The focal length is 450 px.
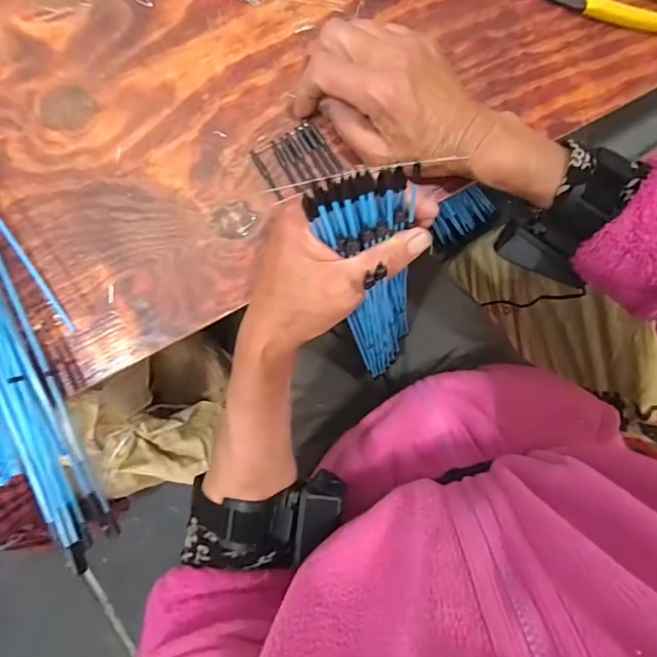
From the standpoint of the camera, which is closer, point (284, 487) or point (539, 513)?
point (539, 513)

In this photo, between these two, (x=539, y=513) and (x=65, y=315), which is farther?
(x=65, y=315)

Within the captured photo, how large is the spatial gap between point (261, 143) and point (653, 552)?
0.33 meters

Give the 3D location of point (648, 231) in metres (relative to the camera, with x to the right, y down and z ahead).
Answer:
(0.189, -0.057, 0.250)

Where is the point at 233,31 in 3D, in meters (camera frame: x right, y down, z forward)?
(-0.070, -0.222, 0.328)

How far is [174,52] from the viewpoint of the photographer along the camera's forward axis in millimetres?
326

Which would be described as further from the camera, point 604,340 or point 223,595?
point 604,340

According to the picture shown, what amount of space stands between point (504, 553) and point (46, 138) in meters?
0.39

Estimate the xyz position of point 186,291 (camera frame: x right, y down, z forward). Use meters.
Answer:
(-0.101, -0.028, 0.334)

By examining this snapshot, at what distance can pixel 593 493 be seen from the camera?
236 millimetres

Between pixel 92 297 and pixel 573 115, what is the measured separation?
0.39 m

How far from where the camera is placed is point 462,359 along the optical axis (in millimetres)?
525

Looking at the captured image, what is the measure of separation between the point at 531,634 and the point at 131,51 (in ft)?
1.37

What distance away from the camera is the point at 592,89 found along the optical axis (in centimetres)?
34.0

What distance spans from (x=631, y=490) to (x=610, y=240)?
0.466 ft

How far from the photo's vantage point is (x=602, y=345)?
607 millimetres

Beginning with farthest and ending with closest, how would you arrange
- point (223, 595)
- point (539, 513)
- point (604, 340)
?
point (604, 340)
point (223, 595)
point (539, 513)

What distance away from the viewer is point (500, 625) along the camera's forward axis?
0.654ft

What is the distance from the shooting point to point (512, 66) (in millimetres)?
336

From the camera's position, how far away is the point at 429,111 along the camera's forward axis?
11.07 inches

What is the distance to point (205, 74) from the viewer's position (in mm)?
327

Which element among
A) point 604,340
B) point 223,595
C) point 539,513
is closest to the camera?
point 539,513

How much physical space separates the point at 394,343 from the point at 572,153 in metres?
0.28
